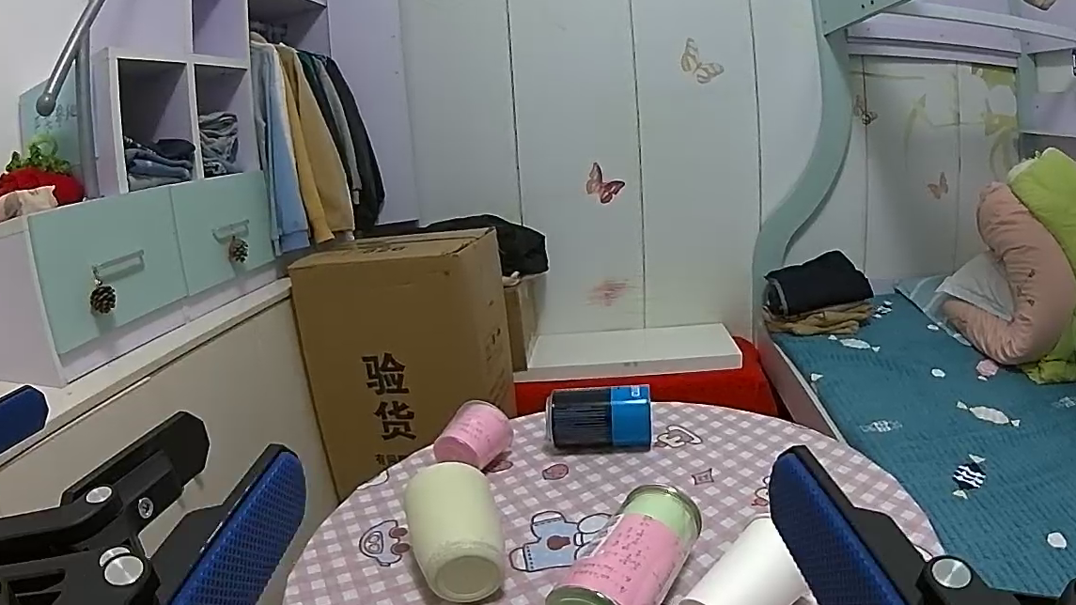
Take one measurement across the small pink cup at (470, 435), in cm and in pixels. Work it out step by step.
Actual size: about 6.0 cm
Opposite edges: (450, 421), (497, 456)
Size in pixels = sqrt((497 - 450)^2 + (456 - 421)^2) = 59 px
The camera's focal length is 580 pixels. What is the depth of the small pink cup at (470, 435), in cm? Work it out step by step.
Distance from the camera = focal length * actual size / size in pixels = 580 * 6.0 / 59 = 59.0 cm
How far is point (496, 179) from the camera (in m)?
1.869
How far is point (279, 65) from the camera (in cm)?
133.6
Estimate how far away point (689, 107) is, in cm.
174.3
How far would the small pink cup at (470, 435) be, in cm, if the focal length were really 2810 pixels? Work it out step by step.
Distance from the camera = focal length * actual size / size in pixels = 2810 * 6.0 / 59 = 285.8 cm
